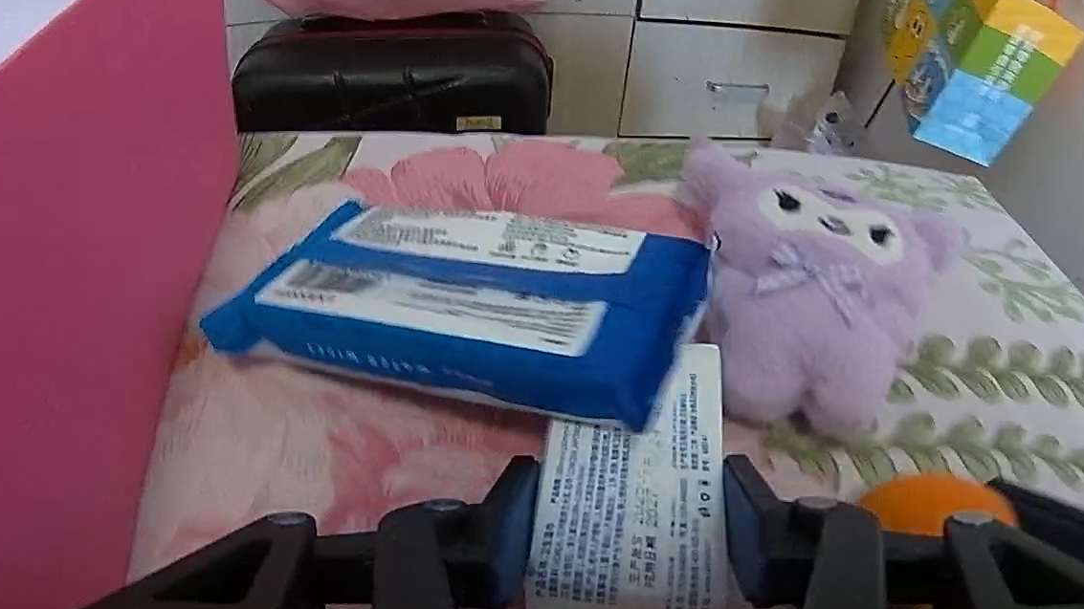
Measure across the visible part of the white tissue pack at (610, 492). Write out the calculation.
Physical size: about 3.7 cm
Endpoints: (538, 490), (722, 497)
Size in pixels = sqrt((722 - 538)^2 + (497 - 490)^2) = 184 px
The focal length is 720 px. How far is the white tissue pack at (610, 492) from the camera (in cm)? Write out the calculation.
Distance = focal length * physical size / size in pixels = 720 * 3.7 / 184 = 14.5 cm
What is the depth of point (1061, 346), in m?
0.25
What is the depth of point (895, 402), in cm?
21.2
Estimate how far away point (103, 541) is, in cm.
11.8
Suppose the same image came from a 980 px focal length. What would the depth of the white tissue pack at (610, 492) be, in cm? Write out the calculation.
Distance = focal length * physical size / size in pixels = 980 * 3.7 / 184 = 19.7 cm
